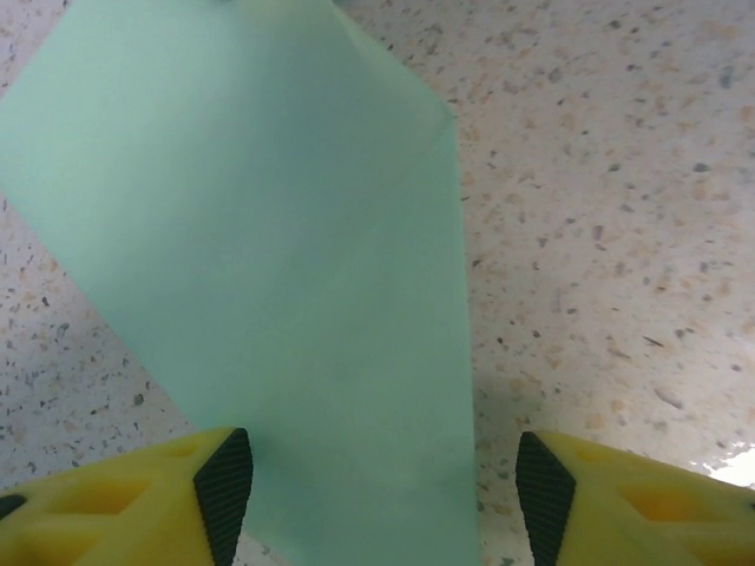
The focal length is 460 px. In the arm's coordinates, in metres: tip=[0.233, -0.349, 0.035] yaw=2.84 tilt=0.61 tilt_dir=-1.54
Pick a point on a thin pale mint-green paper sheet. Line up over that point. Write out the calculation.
Thin pale mint-green paper sheet: pixel (231, 168)
Going straight down, the gripper lands at: (405, 426)
Gap right in the image: about -0.049 m
Gap up in the image: about 0.069 m
Image right, in the arm's axes = (cos(yaw), sin(yaw)) = (cos(2.84), sin(2.84)) = (-0.955, 0.297)
Image up, in the arm's axes = (-sin(yaw), cos(yaw)) = (-0.297, -0.955)
Move = gap right * image right + gap up * image up = -0.049 * (-0.955, 0.297) + 0.069 * (-0.297, -0.955) = (0.026, -0.080) m
New position = tip + move = (0.233, -0.349) + (0.026, -0.080) = (0.259, -0.429) m
Distance to move = sqrt(0.026^2 + (-0.080)^2) = 0.084 m
Lined up already (within 0.02 m)? 0.084 >= 0.02, so no
